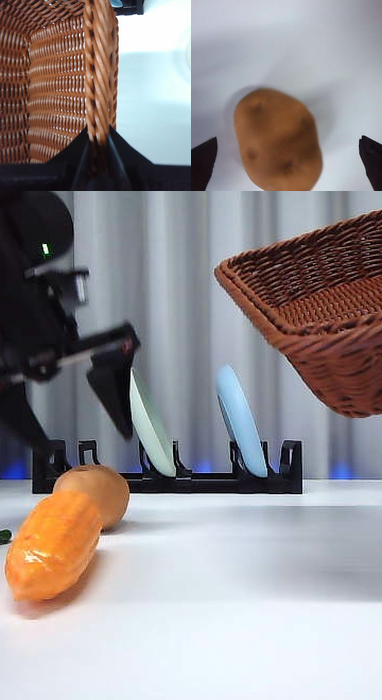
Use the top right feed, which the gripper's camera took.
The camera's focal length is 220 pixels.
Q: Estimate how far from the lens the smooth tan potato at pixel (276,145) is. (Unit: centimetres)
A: That's 15.7cm.
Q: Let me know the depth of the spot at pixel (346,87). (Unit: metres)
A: Maybe 0.237m.
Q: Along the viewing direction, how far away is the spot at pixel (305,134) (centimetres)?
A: Close to 17.0cm.
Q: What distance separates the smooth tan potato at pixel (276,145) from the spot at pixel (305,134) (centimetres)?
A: Best guess: 2.6cm.
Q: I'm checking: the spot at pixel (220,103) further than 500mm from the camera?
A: No
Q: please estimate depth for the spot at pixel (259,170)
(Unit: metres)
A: About 0.157m from the camera.
